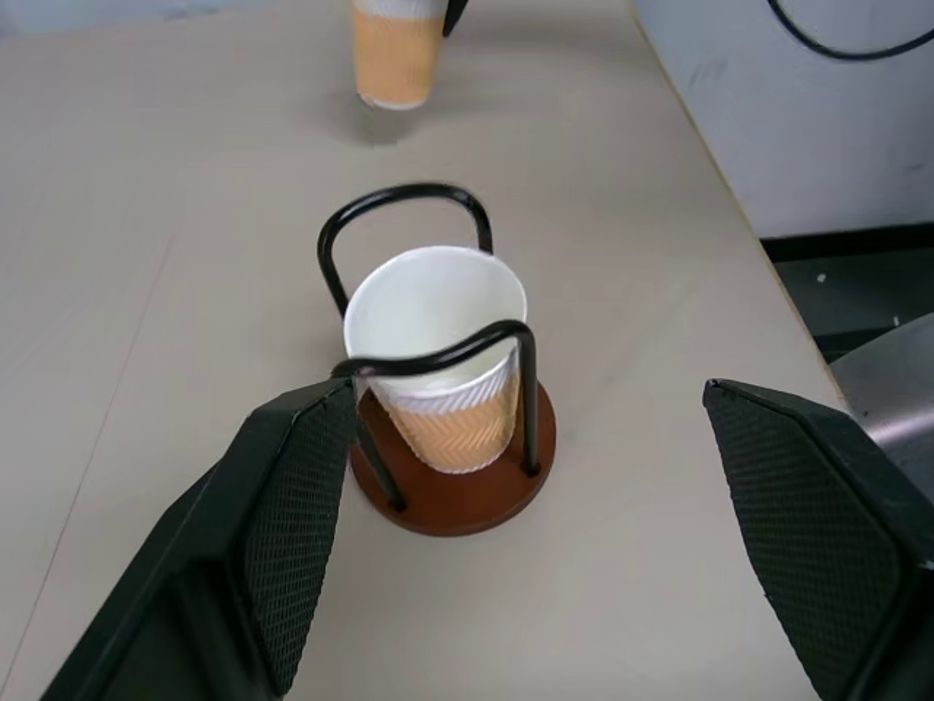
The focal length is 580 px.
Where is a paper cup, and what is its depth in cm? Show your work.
Pixel: (397, 32)
Opposite edges: (355, 54), (437, 54)
Span in the image = 437 - 355 = 82 px
Actual span ≈ 5.5 cm
Depth = focal length · actual span / span in the image = 580 · 5.5 / 82 = 38.9 cm
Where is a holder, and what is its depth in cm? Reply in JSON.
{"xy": [432, 503], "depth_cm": 26.9}
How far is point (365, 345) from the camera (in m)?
0.234
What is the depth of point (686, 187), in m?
0.387
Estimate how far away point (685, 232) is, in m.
0.363
